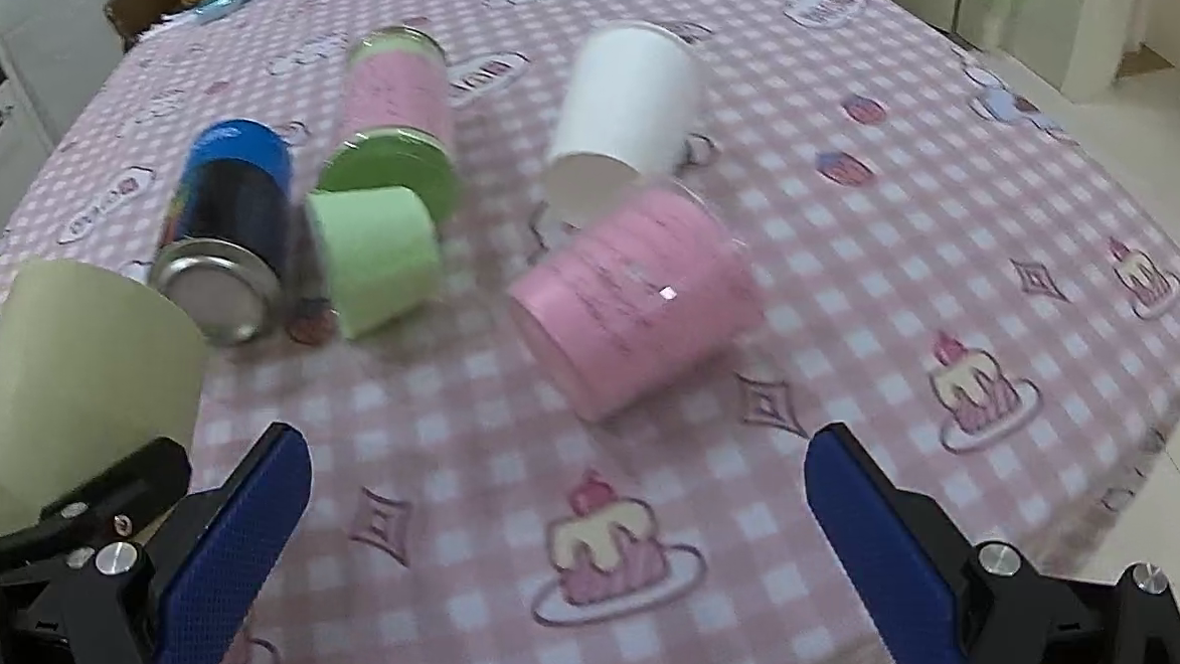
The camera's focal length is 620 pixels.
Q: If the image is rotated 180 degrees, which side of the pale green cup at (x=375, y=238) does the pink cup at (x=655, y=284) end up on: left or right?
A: left
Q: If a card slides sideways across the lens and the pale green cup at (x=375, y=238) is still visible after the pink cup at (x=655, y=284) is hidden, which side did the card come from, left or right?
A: right
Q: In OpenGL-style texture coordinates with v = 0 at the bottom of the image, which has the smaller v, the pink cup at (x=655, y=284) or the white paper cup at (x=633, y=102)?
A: the pink cup
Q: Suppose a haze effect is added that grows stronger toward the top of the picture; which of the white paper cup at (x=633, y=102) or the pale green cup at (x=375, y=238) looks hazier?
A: the white paper cup
